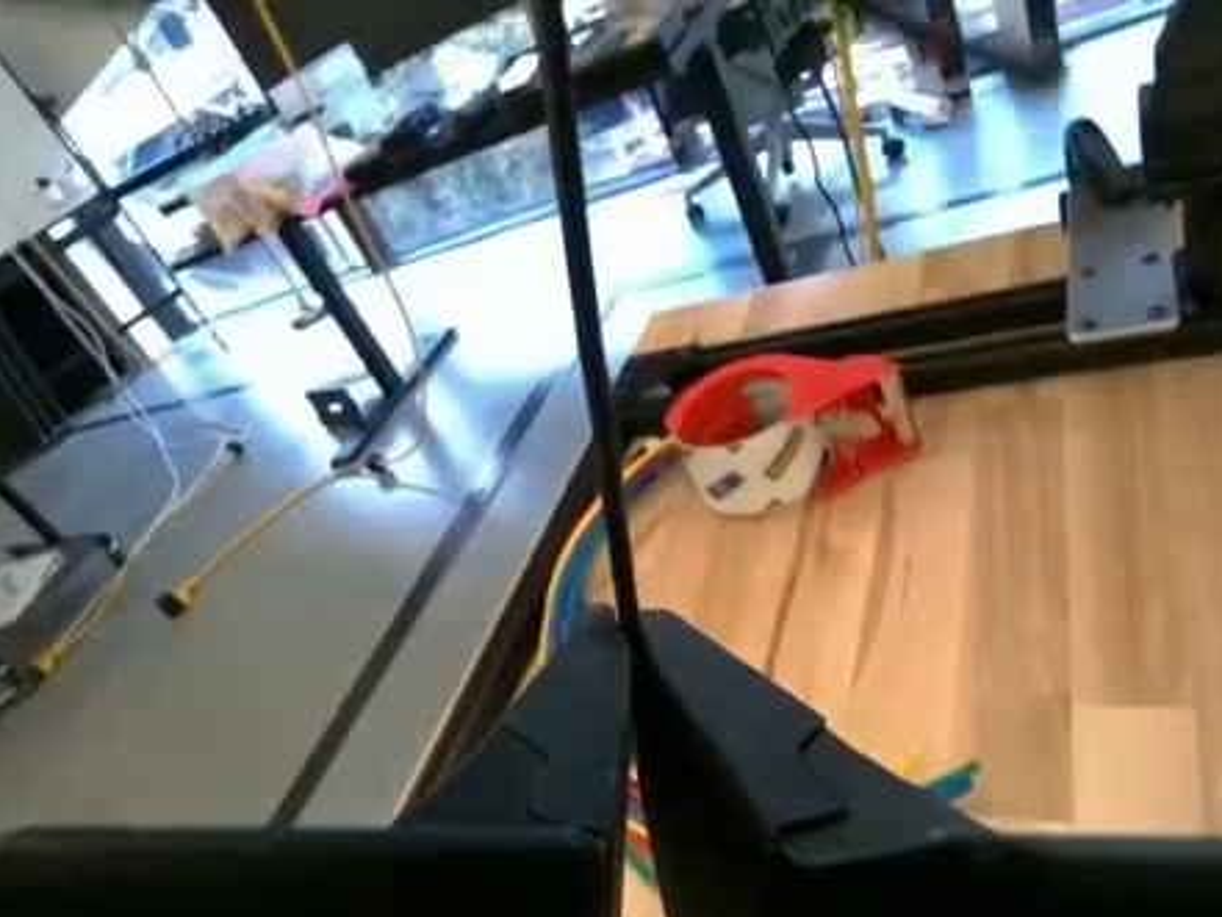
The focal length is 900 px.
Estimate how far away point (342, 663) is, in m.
1.930
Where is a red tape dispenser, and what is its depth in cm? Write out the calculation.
Pixel: (788, 419)
Edges: (684, 453), (904, 395)
Size in pixels = √((904 − 684)² + (453 − 395)²) = 228 px
Real size ≈ 11.6 cm
Depth = focal length × real size ÷ size in pixels = 900 × 11.6 ÷ 228 = 45.8 cm
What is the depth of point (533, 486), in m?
2.085
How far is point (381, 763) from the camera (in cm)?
165.0
